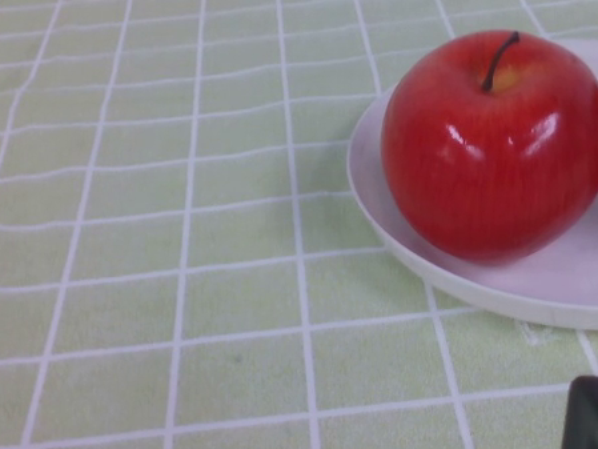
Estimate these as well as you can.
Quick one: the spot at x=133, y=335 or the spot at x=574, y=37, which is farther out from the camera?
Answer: spot at x=574, y=37
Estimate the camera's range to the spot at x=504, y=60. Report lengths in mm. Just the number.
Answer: 280
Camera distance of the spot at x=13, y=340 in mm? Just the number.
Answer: 311
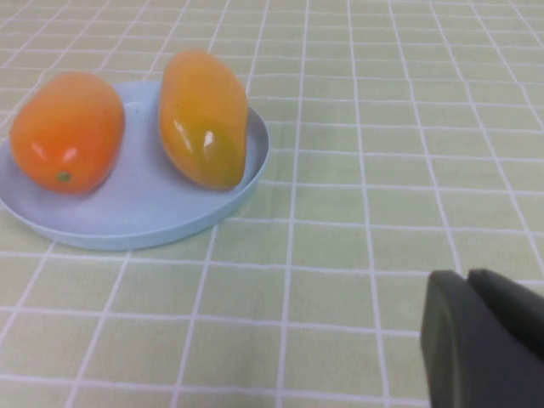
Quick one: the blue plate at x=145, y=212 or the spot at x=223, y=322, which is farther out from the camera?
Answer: blue plate at x=145, y=212
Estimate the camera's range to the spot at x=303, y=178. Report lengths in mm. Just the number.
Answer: 398
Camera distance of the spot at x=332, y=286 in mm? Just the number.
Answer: 311
